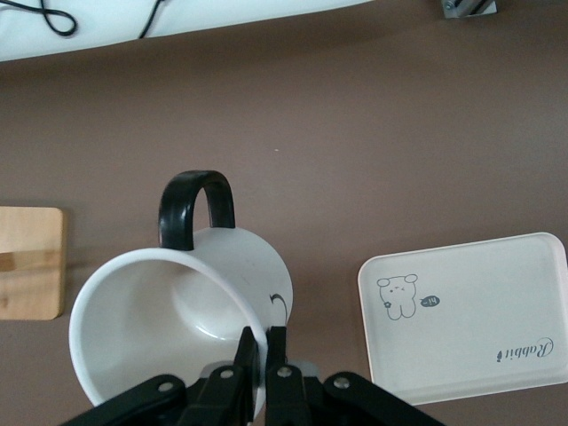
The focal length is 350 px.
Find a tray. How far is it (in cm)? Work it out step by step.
Position in the image: (464, 319)
Opposite edges: (458, 245), (479, 394)
Apparent size = √((479 - 458)² + (394 - 245)²) = 150 px
Real size ≈ 21.9 cm
Distance from the camera = focal length × real size / apparent size = 350 × 21.9 / 150 = 51.1 cm
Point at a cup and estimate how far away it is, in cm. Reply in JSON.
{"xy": [162, 310], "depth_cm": 20.5}
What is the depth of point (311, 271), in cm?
49.7
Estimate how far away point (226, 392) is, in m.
0.106
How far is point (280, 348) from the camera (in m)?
0.139
